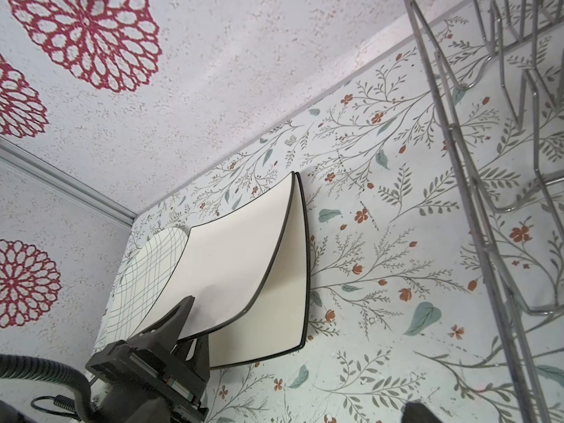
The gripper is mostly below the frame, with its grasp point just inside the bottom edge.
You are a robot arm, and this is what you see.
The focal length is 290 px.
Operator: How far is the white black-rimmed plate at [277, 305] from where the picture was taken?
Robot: The camera is 354 millimeters from the white black-rimmed plate at [277, 305].
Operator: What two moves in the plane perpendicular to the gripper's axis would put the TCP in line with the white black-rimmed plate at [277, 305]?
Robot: In the gripper's own frame, pointing the fingers straight at the white black-rimmed plate at [277, 305] calls for a shift of 6 millimeters left and 125 millimeters down.
